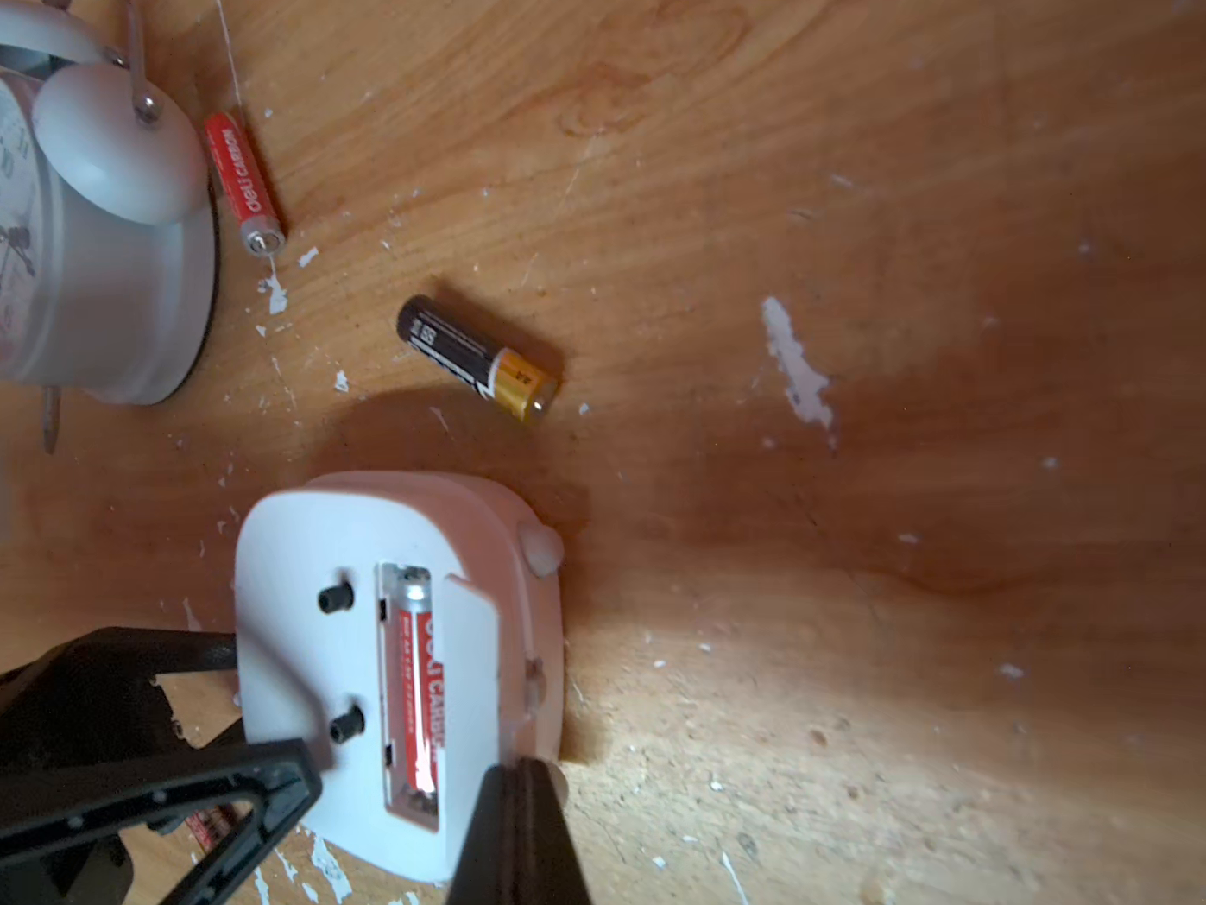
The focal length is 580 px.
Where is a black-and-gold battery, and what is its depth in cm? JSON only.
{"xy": [488, 363], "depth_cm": 14.8}
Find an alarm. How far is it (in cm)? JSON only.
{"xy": [73, 212], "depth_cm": 18.8}
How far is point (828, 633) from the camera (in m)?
0.123
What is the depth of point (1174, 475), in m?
0.095
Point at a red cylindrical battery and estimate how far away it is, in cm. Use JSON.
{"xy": [229, 148], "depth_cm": 20.1}
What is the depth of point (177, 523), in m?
0.256
